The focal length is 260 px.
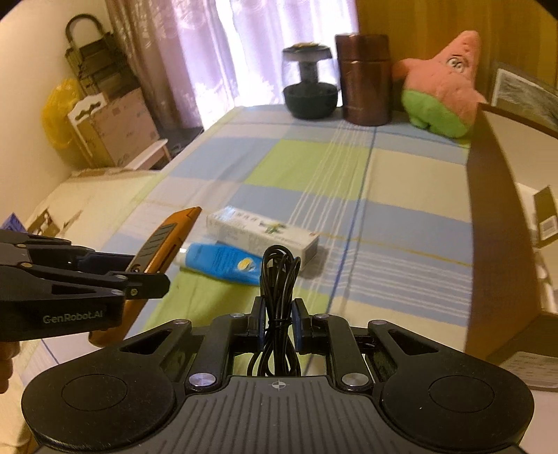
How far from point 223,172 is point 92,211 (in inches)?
38.12

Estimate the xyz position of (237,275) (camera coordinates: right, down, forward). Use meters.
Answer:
(-0.043, 0.035, 0.271)

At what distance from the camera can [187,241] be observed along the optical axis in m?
0.33

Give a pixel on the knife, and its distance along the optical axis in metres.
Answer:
(164, 241), 0.193 metres

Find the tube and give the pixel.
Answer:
(220, 262)

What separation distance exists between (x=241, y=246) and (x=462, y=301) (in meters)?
0.24

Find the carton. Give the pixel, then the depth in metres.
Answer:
(262, 234), 0.266 metres

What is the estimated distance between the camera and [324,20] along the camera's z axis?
0.99 metres

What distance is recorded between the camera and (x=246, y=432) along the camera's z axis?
4.1 cm

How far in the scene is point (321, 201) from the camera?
34.0cm

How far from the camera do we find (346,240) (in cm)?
28.8

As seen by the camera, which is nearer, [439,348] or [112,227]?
[439,348]

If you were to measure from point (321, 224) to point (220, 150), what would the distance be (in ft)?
0.94

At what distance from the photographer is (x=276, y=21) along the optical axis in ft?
3.46

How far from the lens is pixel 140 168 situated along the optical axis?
53.13 inches

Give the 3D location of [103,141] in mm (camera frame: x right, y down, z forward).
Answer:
(-1016, -586, 1191)

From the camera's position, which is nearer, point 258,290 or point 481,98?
point 258,290

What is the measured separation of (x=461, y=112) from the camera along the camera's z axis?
34.0 centimetres

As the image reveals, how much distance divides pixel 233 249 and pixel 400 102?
0.48m

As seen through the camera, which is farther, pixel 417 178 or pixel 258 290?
pixel 417 178

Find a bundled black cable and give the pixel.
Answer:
(279, 276)
